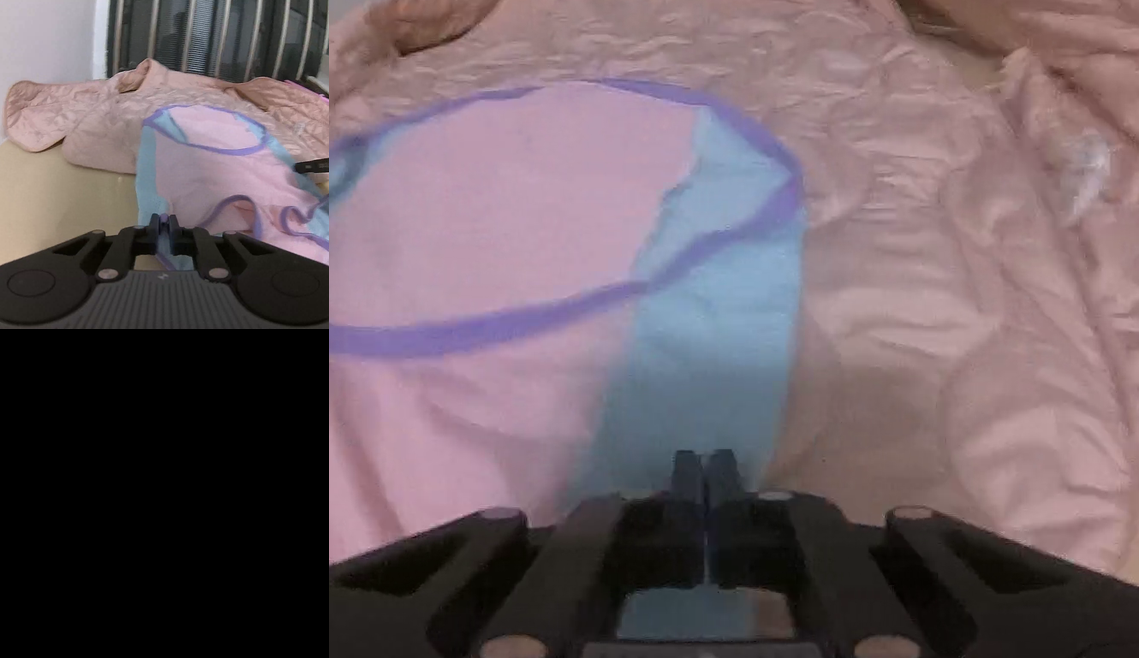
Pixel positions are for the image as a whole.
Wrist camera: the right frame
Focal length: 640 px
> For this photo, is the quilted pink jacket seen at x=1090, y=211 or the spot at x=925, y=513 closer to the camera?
Going with the spot at x=925, y=513.
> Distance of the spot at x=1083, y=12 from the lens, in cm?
The depth is 33.2 centimeters.
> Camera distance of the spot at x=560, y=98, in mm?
It's about 356 millimeters away.
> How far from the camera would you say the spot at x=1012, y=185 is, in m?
Close to 0.274 meters.
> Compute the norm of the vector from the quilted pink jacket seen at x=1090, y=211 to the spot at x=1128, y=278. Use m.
Roughly 0.037 meters in a straight line.
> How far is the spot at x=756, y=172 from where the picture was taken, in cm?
28.3 centimeters, roughly.
